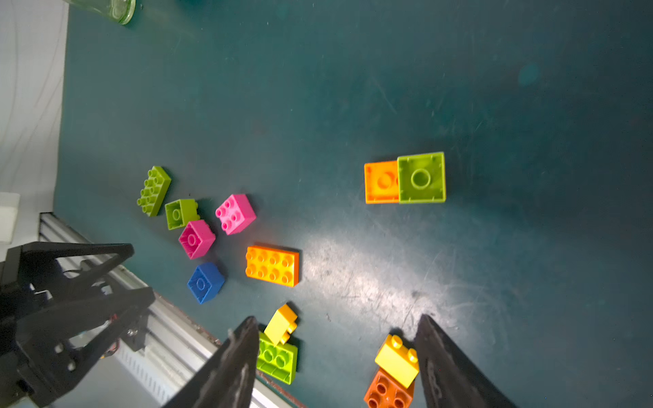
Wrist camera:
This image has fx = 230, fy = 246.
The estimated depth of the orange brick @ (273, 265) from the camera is 9.8 inches.
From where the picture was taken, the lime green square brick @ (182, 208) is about 11.4 inches away.
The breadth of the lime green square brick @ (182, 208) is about 1.7 inches.
